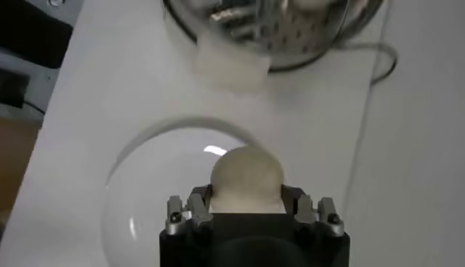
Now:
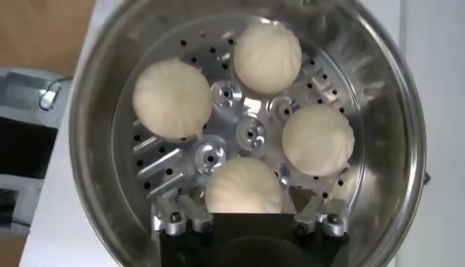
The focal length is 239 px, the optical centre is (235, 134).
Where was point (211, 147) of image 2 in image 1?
out of view
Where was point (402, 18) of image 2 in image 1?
out of view
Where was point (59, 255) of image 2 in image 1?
[90, 74]
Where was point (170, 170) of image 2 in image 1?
out of view
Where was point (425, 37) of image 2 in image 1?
out of view
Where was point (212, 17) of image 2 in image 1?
out of view
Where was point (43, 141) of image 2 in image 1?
[55, 32]
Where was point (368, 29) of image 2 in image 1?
out of view
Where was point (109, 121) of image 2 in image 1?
out of view
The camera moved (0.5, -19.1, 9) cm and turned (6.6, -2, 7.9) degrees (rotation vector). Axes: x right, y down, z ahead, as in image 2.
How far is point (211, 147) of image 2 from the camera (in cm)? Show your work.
Same point in image 1: out of view, so can't triangulate
Depth ~ 24.5 cm
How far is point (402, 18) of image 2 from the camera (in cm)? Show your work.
Same point in image 1: out of view, so can't triangulate
Depth ~ 51.0 cm
